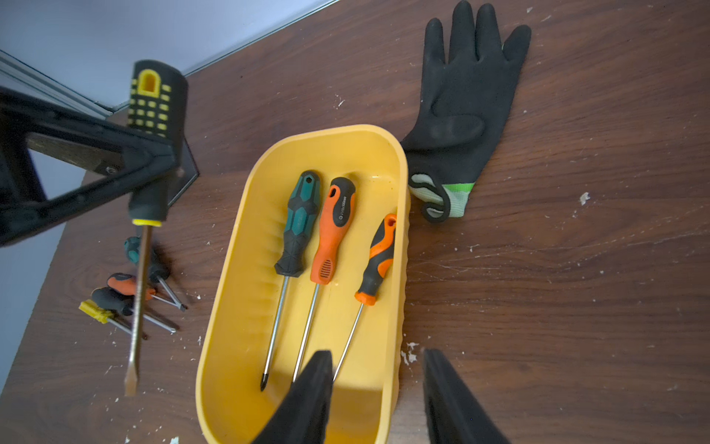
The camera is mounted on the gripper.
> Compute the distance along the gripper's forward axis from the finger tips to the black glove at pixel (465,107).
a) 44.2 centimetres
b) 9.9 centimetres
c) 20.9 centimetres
c
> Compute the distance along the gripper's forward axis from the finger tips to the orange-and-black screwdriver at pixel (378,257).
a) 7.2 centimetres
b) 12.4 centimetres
b
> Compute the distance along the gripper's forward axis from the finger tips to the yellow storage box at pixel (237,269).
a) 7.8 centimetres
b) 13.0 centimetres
b
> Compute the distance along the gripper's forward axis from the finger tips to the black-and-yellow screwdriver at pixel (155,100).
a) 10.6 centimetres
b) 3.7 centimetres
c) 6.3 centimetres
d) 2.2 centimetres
a
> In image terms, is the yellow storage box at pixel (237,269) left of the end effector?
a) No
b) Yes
b
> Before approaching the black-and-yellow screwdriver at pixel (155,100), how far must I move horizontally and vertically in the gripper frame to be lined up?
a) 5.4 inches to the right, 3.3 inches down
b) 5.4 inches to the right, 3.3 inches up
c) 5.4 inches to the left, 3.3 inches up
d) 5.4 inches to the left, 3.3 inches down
c
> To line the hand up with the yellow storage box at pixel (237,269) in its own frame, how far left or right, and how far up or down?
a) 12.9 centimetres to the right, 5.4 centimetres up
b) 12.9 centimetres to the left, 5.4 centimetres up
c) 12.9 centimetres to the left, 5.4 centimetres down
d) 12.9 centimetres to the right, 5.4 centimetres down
c
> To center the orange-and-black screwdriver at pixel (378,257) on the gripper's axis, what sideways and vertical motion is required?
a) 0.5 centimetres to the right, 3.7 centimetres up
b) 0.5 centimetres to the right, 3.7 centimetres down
b
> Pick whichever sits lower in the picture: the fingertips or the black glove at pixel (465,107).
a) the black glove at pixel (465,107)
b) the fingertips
b
